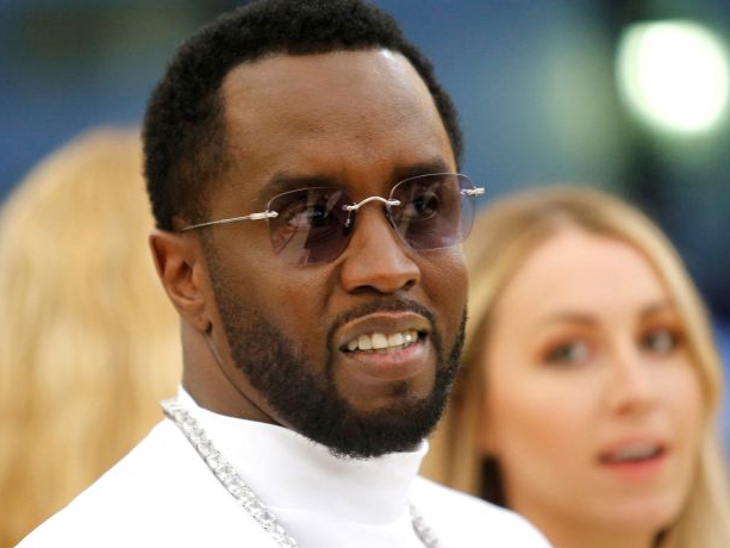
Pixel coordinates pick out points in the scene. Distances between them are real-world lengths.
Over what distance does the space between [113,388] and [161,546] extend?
3.18m

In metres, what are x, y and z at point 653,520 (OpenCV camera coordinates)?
(0.78, 0.66, 7.77)

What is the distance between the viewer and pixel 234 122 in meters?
4.58

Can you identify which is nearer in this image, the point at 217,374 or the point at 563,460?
the point at 217,374

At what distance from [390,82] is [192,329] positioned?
0.56m

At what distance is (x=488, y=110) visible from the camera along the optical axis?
15170 millimetres

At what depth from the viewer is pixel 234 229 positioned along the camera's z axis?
15.0 ft

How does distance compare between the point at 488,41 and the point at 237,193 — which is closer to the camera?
the point at 237,193

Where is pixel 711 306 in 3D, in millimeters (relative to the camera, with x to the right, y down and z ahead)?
(1747, 165, 14530)

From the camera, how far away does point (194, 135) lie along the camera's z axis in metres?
4.73

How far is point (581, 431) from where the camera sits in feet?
25.0

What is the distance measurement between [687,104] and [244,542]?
11.2 meters

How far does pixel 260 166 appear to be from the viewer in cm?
453

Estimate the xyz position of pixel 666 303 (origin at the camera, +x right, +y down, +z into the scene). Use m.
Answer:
(0.83, 0.08, 7.96)

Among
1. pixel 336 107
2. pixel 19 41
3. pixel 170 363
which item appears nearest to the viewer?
pixel 336 107

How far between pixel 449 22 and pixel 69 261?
24.7 ft

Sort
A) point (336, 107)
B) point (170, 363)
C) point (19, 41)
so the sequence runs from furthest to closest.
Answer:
point (19, 41)
point (170, 363)
point (336, 107)

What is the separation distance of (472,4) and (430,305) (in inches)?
416

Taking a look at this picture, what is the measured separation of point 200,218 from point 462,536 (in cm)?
99

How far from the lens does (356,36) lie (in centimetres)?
471

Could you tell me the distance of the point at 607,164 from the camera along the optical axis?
15.3 metres

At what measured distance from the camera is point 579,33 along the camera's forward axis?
15.2 meters

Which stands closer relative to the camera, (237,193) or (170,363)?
(237,193)
